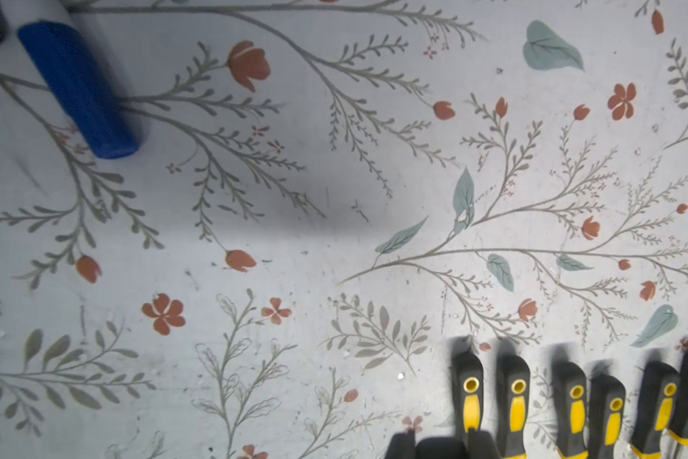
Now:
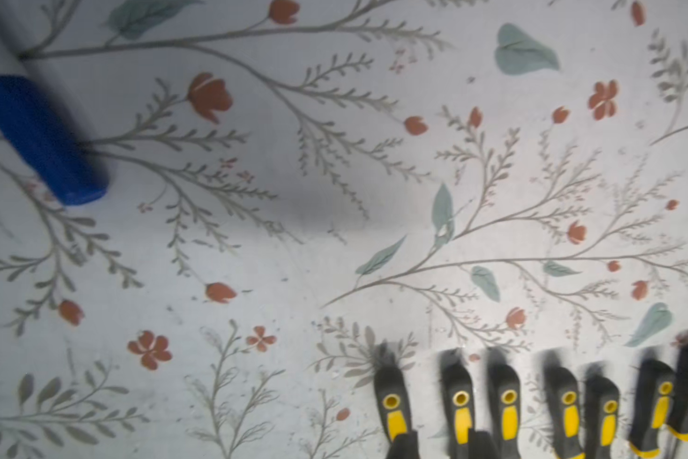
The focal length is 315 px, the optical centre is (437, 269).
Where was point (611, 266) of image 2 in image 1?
[622, 264]
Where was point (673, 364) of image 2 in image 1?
[677, 367]
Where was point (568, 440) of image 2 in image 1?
[573, 437]
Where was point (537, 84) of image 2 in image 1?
[561, 80]
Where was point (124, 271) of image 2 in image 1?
[146, 231]
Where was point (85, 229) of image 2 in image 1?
[112, 186]
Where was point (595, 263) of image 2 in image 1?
[606, 260]
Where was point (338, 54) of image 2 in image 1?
[375, 34]
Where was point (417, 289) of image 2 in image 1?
[434, 273]
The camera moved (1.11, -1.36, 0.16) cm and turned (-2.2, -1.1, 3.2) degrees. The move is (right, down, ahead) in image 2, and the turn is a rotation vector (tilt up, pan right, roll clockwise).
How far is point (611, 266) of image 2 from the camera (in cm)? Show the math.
In image 1: (622, 264)
Lens distortion: small
Without the rotation = (622, 264) rotated by (2.2, 1.1, -3.2) degrees = (630, 241)
Shift in y = 241 - 266 = -25 px
Pixels from centre = 241 - 269 = -28 px
Depth = (focal length * move down - pixels from centre * move ahead) / shift = (315 * (-1.36) - (-28) * 0.16) / (-25) = (-428.4 - (-4.48)) / (-25) = -423.92 / (-25) = 17.0 cm
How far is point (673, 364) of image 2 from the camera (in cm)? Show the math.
In image 1: (677, 367)
Lens distortion: small
Without the rotation = (677, 367) rotated by (2.2, 1.1, -3.2) degrees = (689, 342)
Shift in y = 342 - 364 = -22 px
Pixels from centre = 342 - 269 = 73 px
Depth = (focal length * move down - pixels from centre * move ahead) / shift = (315 * (-1.36) - 73 * 0.16) / (-22) = (-428.4 - 11.68) / (-22) = -440.08 / (-22) = 20.0 cm
